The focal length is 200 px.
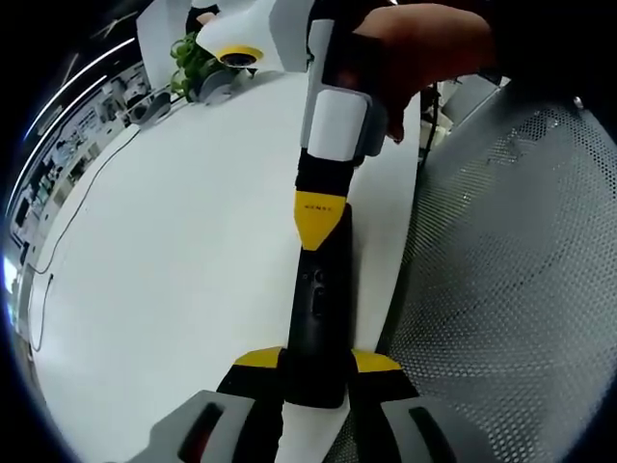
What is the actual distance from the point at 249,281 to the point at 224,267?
0.026 m

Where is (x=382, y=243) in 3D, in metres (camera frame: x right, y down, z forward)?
(0.052, -0.004, 0.161)

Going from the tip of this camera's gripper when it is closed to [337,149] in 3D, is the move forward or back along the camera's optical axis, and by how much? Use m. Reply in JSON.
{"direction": "back", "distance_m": 0.048}

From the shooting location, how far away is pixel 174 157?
246mm

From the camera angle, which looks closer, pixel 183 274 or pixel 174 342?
pixel 174 342

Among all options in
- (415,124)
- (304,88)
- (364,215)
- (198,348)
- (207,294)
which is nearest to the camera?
(198,348)

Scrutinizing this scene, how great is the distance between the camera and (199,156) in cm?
23.7

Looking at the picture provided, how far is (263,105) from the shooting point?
319mm

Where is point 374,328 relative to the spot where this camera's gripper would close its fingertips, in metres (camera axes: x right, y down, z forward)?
(0.040, 0.004, 0.004)

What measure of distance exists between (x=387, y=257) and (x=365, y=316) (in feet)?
0.168

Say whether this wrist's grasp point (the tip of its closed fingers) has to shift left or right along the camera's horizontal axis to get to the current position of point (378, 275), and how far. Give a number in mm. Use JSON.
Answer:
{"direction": "right", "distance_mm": 47}

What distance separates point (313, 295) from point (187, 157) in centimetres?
28.3

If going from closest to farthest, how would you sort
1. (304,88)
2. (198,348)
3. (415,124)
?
(198,348) < (415,124) < (304,88)

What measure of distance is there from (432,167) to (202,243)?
0.249 m

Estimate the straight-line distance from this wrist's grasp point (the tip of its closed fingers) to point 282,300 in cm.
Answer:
3.0

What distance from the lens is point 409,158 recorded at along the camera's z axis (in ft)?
0.729

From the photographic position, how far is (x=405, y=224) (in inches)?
6.74

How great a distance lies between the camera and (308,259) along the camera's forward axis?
0.138m

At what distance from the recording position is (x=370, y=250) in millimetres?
158

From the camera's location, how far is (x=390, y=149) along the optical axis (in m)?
0.230

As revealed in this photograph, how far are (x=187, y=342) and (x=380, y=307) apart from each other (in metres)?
0.148

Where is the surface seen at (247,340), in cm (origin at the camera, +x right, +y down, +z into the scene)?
(-5.0, 6.4, 12.4)

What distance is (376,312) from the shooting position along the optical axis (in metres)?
0.134

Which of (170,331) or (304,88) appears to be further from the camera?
(304,88)

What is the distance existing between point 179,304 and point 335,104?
17.3cm

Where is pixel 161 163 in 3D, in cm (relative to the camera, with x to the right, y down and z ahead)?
(-26.4, -14.2, 24.3)

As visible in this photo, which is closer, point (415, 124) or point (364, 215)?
point (364, 215)
